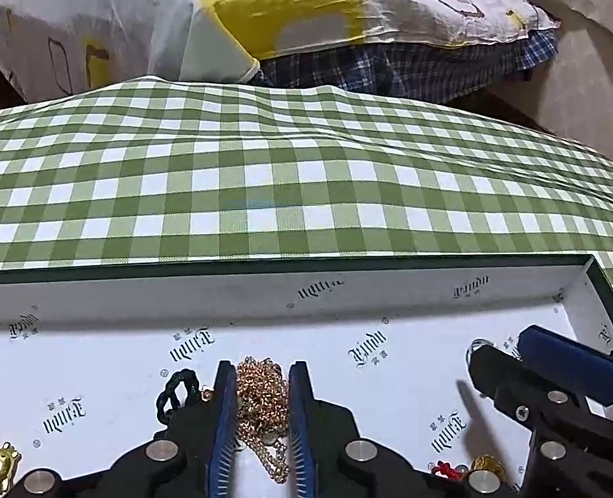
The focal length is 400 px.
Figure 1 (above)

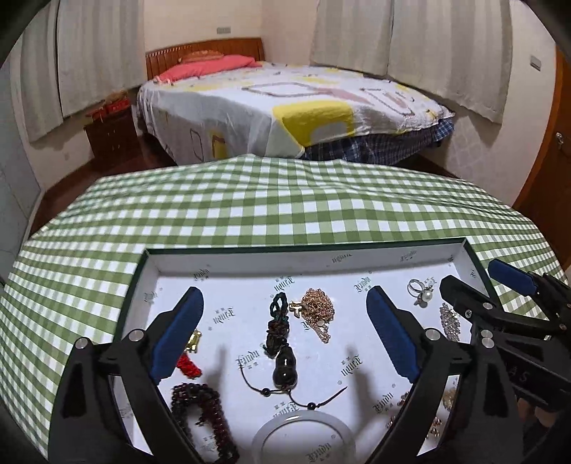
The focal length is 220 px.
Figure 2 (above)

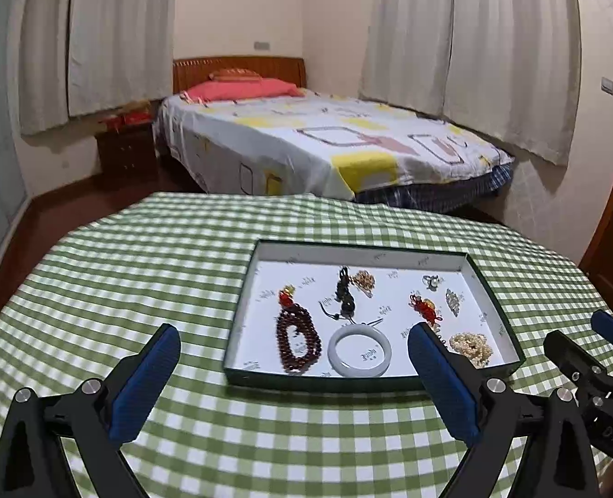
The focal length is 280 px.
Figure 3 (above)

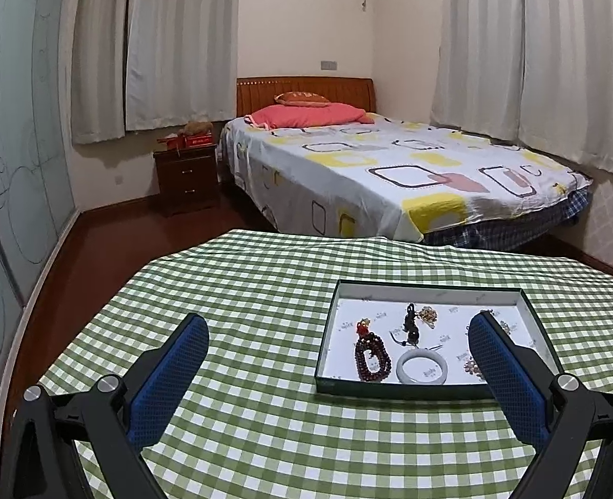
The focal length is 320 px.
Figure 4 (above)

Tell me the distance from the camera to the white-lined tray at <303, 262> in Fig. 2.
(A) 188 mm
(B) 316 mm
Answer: (A)
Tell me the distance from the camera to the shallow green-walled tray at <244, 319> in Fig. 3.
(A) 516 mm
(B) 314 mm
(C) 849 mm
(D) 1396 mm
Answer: (B)
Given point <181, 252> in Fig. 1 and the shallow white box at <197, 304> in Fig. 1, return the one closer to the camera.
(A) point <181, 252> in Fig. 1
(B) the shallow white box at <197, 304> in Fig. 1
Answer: (B)
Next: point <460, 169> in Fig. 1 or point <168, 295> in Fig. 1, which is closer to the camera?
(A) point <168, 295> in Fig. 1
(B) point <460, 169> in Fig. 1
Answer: (A)
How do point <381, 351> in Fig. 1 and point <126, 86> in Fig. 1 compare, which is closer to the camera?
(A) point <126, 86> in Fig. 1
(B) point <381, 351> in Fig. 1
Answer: (B)
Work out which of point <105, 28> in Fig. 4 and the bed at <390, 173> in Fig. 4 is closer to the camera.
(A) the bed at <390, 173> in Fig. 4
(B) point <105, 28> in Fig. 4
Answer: (A)
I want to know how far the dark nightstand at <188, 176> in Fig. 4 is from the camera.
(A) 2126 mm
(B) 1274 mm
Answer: (A)
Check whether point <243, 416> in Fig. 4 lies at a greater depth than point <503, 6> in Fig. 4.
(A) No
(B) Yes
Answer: (A)
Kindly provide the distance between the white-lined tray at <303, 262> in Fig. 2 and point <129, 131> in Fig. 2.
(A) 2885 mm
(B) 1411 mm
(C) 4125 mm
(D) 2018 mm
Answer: (D)
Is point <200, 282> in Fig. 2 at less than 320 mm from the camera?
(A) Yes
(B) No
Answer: (A)
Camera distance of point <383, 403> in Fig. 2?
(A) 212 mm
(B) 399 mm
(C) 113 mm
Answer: (C)
